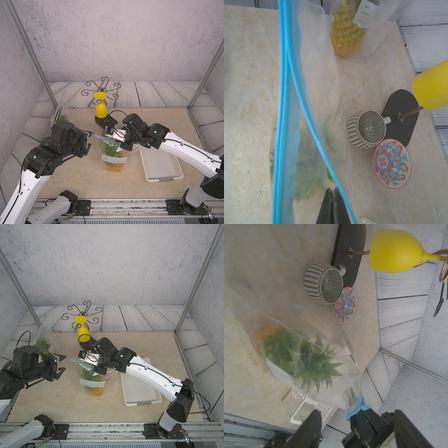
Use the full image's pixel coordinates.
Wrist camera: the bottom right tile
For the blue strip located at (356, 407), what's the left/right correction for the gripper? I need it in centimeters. Probably 0.5 cm right.
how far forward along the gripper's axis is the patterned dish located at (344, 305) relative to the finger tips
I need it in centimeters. 40.5 cm in the pointing direction.
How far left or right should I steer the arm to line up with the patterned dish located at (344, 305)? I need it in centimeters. 3.2 cm left to line up with the patterned dish located at (344, 305).
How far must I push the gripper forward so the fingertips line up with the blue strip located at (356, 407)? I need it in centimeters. The blue strip located at (356, 407) is 7.8 cm ahead.
